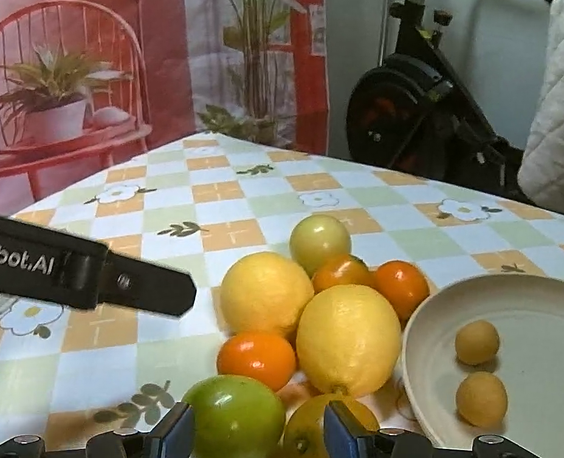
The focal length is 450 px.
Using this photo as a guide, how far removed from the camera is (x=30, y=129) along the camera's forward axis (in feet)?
3.003

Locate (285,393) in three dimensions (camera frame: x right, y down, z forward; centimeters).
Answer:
(0.3, 9.2, 24.4)

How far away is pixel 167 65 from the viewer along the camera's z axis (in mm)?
1028

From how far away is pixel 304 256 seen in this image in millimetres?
331

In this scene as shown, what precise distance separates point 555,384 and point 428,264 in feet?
0.515

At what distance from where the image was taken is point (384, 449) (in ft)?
0.306

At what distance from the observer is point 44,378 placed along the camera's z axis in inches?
9.99

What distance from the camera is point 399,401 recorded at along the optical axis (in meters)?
0.233

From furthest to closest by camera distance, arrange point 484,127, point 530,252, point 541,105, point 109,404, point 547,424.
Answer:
point 484,127, point 541,105, point 530,252, point 109,404, point 547,424

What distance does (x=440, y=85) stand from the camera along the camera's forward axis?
1.191 meters

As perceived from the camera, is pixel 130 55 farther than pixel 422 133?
No

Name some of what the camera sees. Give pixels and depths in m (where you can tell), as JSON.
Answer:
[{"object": "yellow-orange fruit", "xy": [311, 440]}, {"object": "desk", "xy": [171, 197], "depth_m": 0.509}, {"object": "pale green fruit", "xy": [320, 243], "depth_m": 0.327}]

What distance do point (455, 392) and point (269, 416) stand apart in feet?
0.373

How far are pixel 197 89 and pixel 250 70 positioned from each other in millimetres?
149

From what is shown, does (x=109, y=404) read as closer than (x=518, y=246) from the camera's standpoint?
Yes

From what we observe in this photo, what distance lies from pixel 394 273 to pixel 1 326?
299 mm

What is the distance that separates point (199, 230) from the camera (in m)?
0.432

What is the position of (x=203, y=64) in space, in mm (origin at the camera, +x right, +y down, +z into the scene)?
(-189, -414, 1069)
